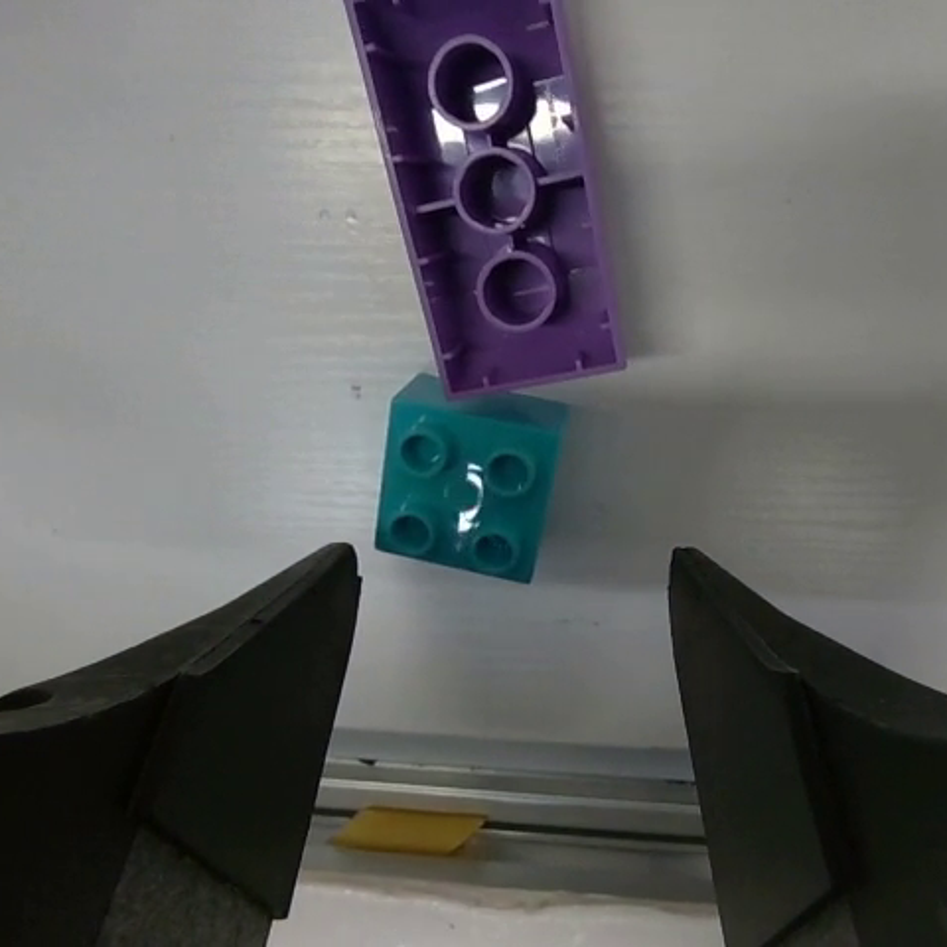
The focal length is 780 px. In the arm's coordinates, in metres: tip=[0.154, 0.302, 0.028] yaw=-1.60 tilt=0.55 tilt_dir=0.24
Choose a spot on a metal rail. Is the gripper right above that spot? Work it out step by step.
Metal rail: at (543, 800)
Going straight down, the gripper lands at: (509, 567)
Offset right in the image ≈ 0.003 m
Offset up in the image ≈ -0.075 m
Image right, in the arm's axes = (cos(yaw), sin(yaw)) = (cos(-1.60), sin(-1.60)) = (-0.029, -1.000)
Image up, in the arm's axes = (-sin(yaw), cos(yaw)) = (1.000, -0.029)
Move = offset right * image right + offset up * image up = 0.003 * (-0.029, -1.000) + (-0.075) * (1.000, -0.029) = (-0.075, -0.001) m
Target = tip + move = (0.154, 0.302) + (-0.075, -0.001) = (0.079, 0.301) m
Distance to move = sqrt((-0.075)^2 + (-0.001)^2) = 0.075 m
Lined up (within 0.02 m)? 0.075 >= 0.02, so no
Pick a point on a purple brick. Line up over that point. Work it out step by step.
Purple brick: at (494, 198)
Going straight down, the gripper lands at: (509, 567)
Offset right in the image ≈ -0.001 m
Offset up in the image ≈ 0.067 m
Image right, in the arm's axes = (cos(yaw), sin(yaw)) = (cos(-1.60), sin(-1.60)) = (-0.029, -1.000)
Image up, in the arm's axes = (-sin(yaw), cos(yaw)) = (1.000, -0.029)
Move = offset right * image right + offset up * image up = -0.001 * (-0.029, -1.000) + 0.067 * (1.000, -0.029) = (0.067, -0.001) m
Target = tip + move = (0.154, 0.302) + (0.067, -0.001) = (0.221, 0.301) m
Distance to move = sqrt(0.067^2 + (-0.001)^2) = 0.067 m
Already lined up (within 0.02 m)? 0.067 >= 0.02, so no
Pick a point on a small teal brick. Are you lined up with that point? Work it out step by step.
Small teal brick: at (468, 480)
Going straight down, the gripper lands at: (509, 567)
Offset right in the image ≈ -0.007 m
Offset up in the image ≈ 0.019 m
Image right, in the arm's axes = (cos(yaw), sin(yaw)) = (cos(-1.60), sin(-1.60)) = (-0.029, -1.000)
Image up, in the arm's axes = (-sin(yaw), cos(yaw)) = (1.000, -0.029)
Move = offset right * image right + offset up * image up = -0.007 * (-0.029, -1.000) + 0.019 * (1.000, -0.029) = (0.019, 0.006) m
Target = tip + move = (0.154, 0.302) + (0.019, 0.006) = (0.173, 0.308) m
Distance to move = sqrt(0.019^2 + 0.006^2) = 0.01992 m
Lined up (within 0.02 m)? 0.01992 < 0.02, so yes
